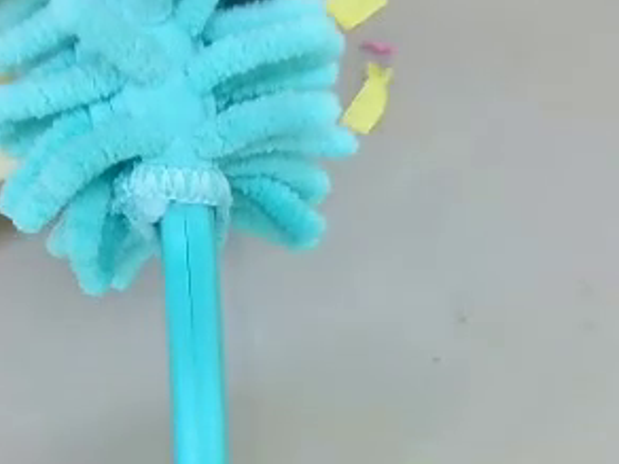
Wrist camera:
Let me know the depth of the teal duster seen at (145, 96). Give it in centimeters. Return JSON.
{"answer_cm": 13.3}
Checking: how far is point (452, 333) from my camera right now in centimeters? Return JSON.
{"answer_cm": 38.5}
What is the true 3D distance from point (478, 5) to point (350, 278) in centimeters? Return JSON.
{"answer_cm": 16.3}
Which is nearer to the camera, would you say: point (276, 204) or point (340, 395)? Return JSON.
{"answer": "point (276, 204)"}
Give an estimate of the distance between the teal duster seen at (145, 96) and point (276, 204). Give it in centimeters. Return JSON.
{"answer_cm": 3.2}
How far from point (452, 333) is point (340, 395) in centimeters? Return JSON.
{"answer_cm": 6.5}
